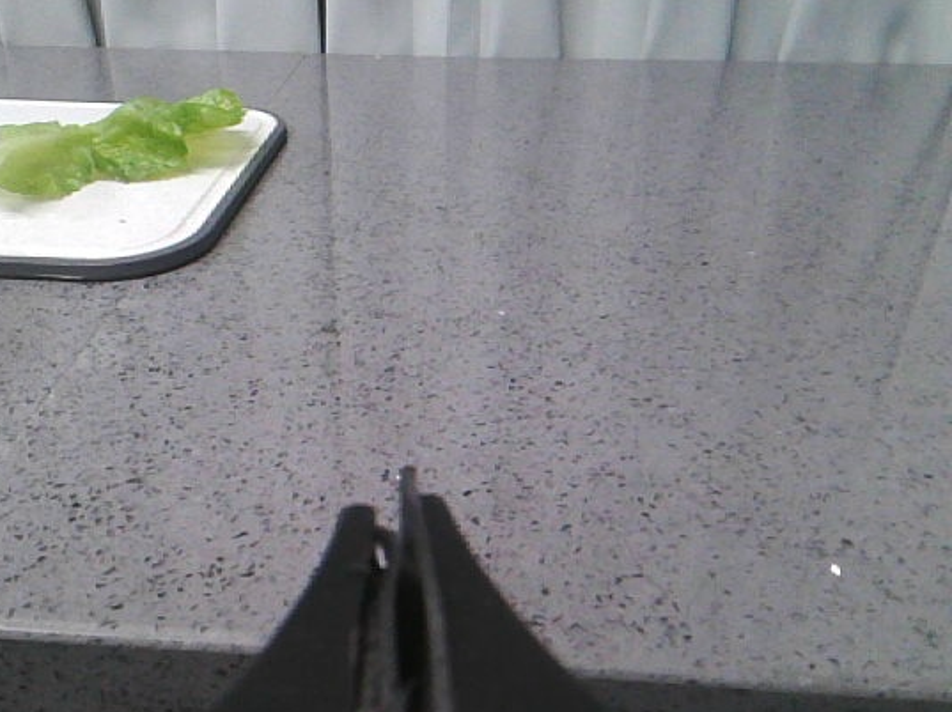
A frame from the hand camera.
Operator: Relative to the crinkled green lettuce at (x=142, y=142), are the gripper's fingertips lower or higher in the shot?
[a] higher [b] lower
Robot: b
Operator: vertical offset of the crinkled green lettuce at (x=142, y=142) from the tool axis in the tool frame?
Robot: Up: 0.4 centimetres
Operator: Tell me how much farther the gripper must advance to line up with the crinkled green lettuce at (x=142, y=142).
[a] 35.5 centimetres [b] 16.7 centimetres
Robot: a
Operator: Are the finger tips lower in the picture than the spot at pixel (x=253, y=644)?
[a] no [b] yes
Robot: a
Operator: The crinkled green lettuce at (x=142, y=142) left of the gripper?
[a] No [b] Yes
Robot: b
